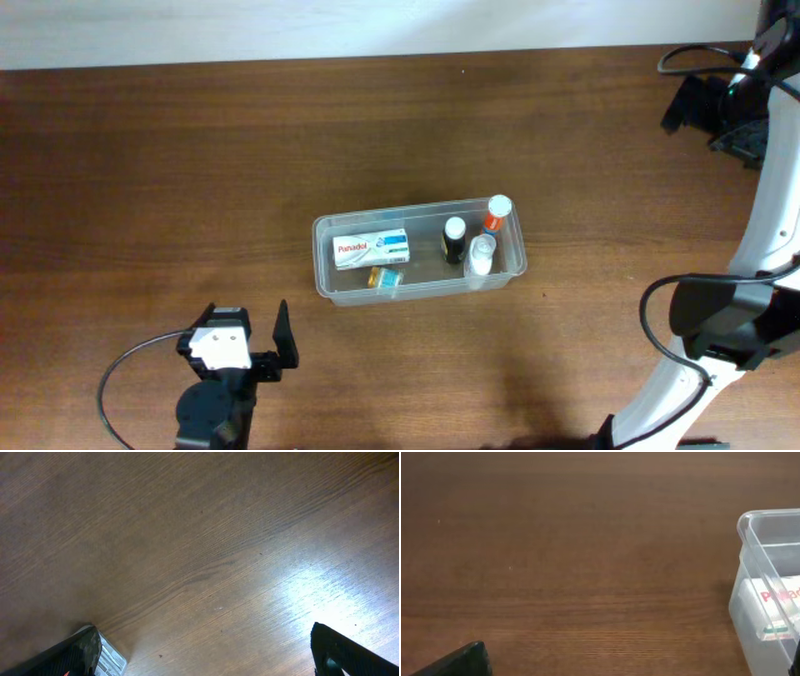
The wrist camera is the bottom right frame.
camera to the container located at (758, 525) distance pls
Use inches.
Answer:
Relative to the camera, the container located at (758, 525) sits at a depth of 8.8 in.
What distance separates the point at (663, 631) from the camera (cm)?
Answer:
The point at (663, 631) sits 27.1 cm from the camera.
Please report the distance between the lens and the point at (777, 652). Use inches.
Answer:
The distance from the camera to the point at (777, 652) is 8.0 in.
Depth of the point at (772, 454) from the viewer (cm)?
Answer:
In this image, the depth of the point at (772, 454) is roughly 50.6 cm.
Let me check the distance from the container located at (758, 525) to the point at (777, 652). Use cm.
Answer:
The direct distance between the container located at (758, 525) and the point at (777, 652) works out to 9.3 cm.
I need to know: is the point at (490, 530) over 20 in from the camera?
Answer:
Nope.
